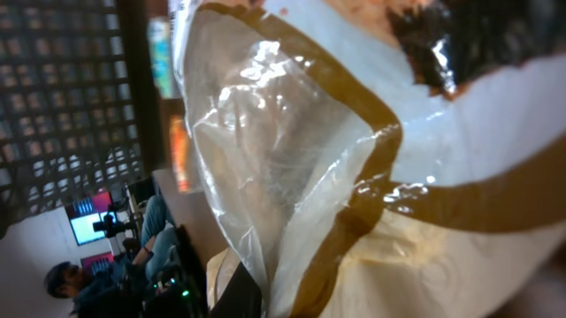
<question>Estimate depth: the point at (142, 139). In meters, please. Roughly is fine.</question>
<answer>Around 0.52 meters.</answer>
<question>If you measured straight from the point at (180, 177) to the point at (42, 253) with a ruler, what would you get? In meters, please. Roughly is fine.</question>
<answer>Around 3.40 meters.</answer>
<question>Answer this for the image: the point at (22, 115) closer to the camera than the point at (140, 254)? True or false?</question>
<answer>True.</answer>
<question>Let me know the depth of the point at (180, 177). In meters, please. Roughly is fine.</question>
<answer>Around 0.31 meters.</answer>
